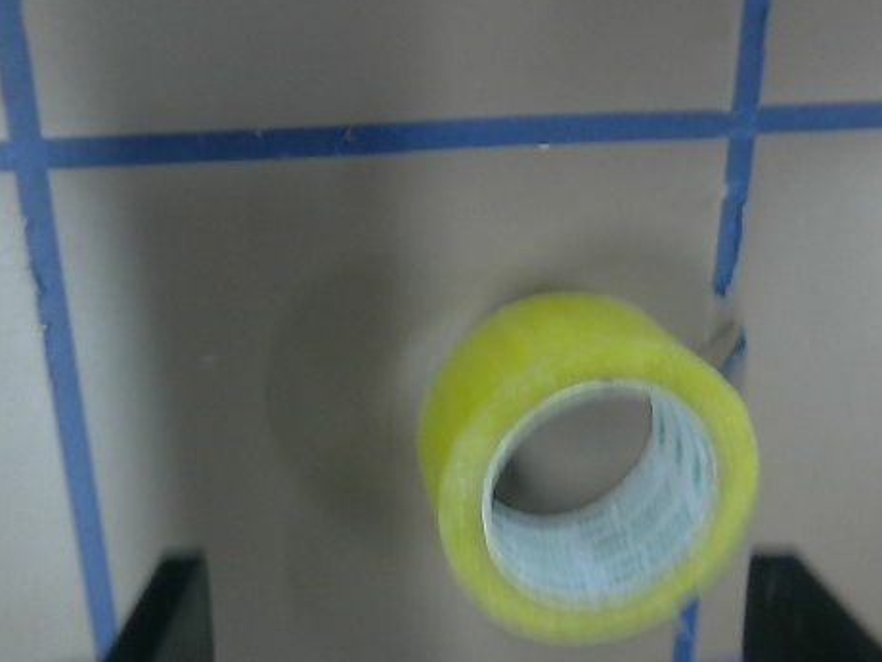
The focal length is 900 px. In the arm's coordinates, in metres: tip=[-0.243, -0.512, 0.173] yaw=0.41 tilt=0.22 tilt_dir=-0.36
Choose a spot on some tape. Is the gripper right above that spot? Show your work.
Tape: pixel (601, 571)
Where the gripper would land: (378, 297)
Gap right in the picture ≈ 0.075 m
Gap up in the picture ≈ -0.098 m
Picture right, in the arm's axes = (cos(yaw), sin(yaw)) = (cos(0.41), sin(0.41)) = (0.917, 0.399)
Picture up, in the arm's axes = (-sin(yaw), cos(yaw)) = (-0.399, 0.917)
Move = gap right · picture right + gap up · picture up = 0.075 · (0.917, 0.399) + (-0.098) · (-0.399, 0.917) = (0.108, -0.060) m
New position = tip + move = (-0.243, -0.512) + (0.108, -0.060) = (-0.135, -0.572) m
Distance to move = √(0.108² + (-0.060)²) = 0.124 m
Lined up (within 0.02 m)? 0.124 ≥ 0.02, so no
